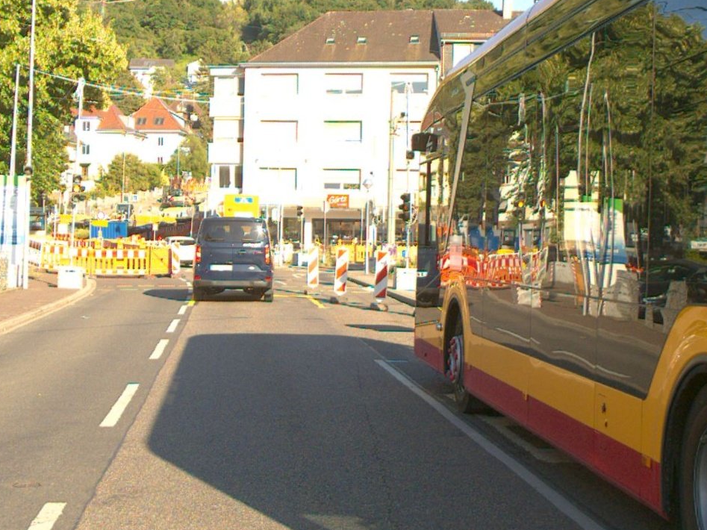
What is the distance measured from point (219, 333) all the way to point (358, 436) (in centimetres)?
1037

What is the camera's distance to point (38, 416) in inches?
409

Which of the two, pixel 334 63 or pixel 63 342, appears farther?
pixel 334 63

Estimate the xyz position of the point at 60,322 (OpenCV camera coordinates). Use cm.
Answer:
(-541, 103, 2198)

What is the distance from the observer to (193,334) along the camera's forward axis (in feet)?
63.4

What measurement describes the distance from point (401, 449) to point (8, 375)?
6307mm

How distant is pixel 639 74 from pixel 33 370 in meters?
9.10

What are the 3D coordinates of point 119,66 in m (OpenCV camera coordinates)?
(-8.68, -7.00, 43.96)

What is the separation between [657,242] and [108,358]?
10.6m

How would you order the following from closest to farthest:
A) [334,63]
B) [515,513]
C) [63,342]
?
1. [515,513]
2. [63,342]
3. [334,63]

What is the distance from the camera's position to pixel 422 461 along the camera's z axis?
27.6ft

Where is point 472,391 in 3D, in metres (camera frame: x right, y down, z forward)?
(1.05, 1.06, 10.85)

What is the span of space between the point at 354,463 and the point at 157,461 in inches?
53.1

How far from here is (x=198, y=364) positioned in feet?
48.3

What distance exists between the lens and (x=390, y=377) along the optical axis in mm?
13754

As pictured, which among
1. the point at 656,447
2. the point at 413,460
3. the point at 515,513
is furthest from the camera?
the point at 413,460

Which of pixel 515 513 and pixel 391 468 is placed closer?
pixel 515 513

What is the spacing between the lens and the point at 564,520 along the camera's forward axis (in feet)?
22.2

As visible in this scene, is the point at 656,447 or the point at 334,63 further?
the point at 334,63

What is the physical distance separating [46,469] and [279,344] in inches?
387

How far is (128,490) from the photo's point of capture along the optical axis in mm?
7386

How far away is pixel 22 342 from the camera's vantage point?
716 inches

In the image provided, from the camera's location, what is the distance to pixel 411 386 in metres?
12.9
